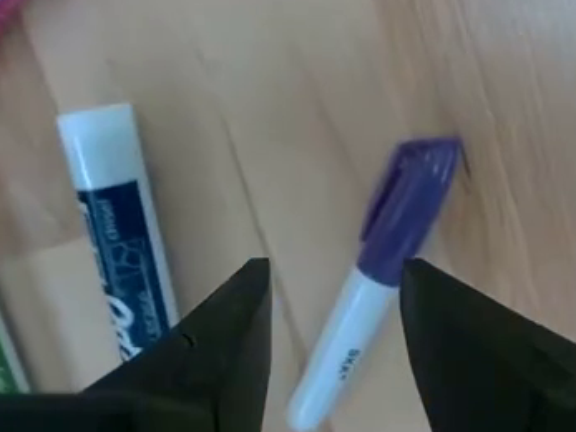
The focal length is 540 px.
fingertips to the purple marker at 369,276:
1 in
